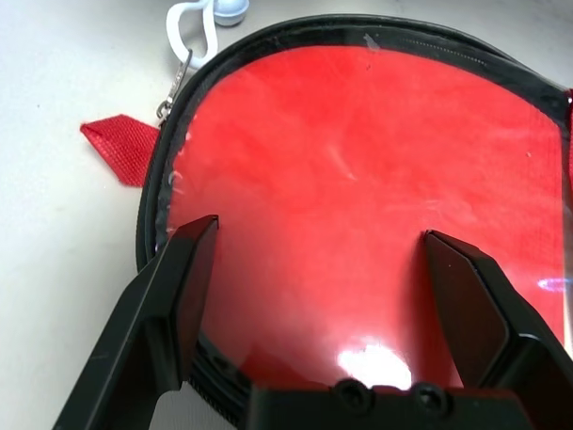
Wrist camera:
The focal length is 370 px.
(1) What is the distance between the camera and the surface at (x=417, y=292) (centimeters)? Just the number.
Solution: 12.3
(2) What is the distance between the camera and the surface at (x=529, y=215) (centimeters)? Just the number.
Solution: 14.3
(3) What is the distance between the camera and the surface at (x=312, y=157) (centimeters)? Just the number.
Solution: 14.2
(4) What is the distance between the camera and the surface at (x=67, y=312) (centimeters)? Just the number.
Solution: 13.6
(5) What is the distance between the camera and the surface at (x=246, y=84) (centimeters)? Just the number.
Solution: 15.3
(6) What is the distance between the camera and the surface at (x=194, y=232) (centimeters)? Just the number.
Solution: 10.7
